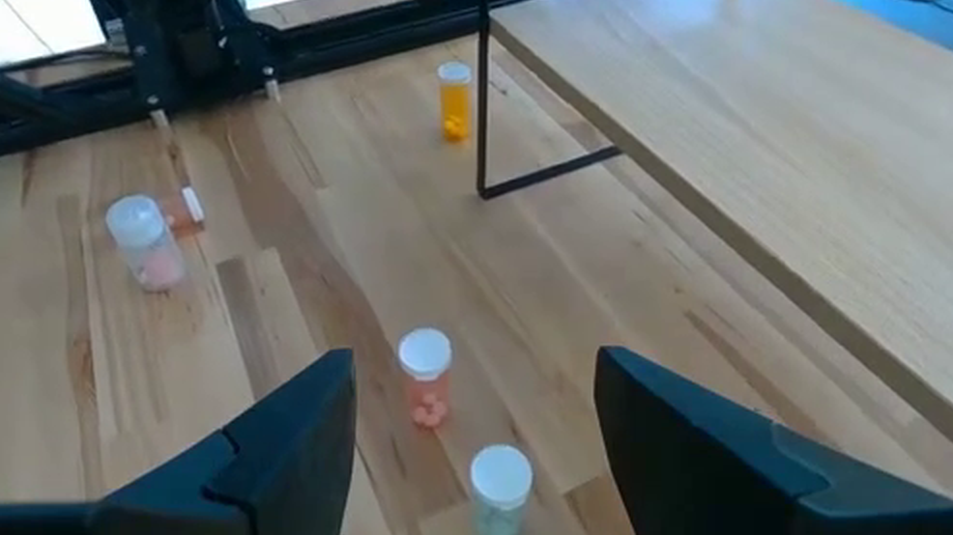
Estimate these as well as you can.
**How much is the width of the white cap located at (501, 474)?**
26 mm

